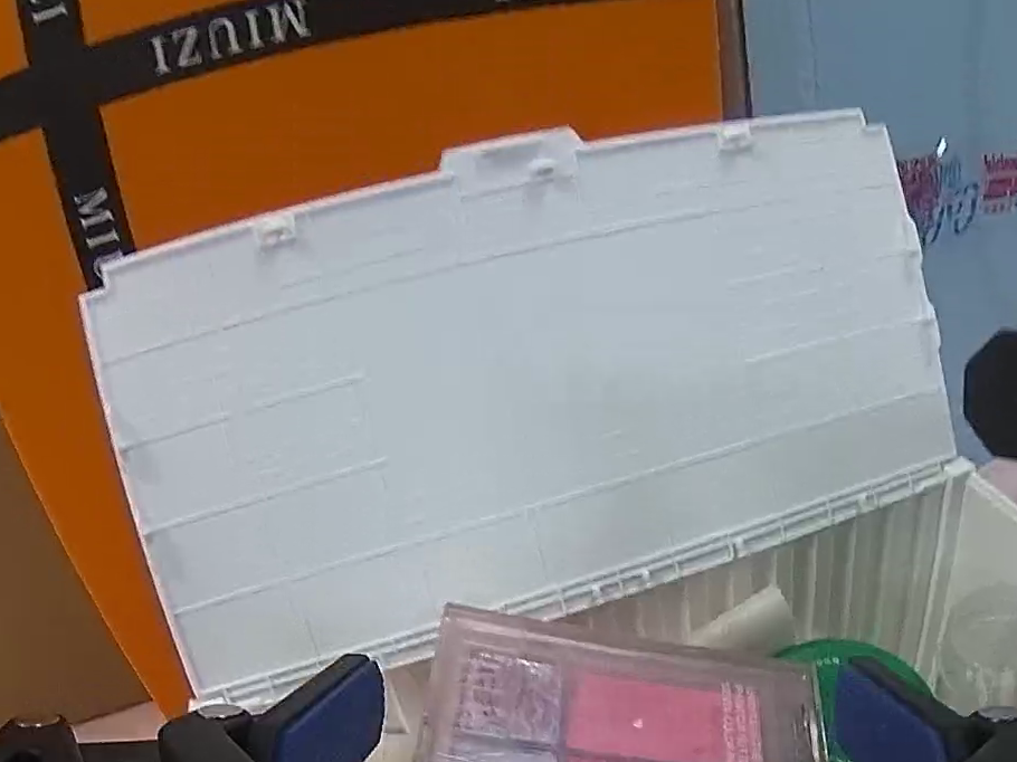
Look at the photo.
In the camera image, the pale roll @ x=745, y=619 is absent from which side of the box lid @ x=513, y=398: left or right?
left
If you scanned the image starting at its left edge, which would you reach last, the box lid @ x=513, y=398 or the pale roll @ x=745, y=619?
the pale roll
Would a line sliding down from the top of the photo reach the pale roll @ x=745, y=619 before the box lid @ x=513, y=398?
no
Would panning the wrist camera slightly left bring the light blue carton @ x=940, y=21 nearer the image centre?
no
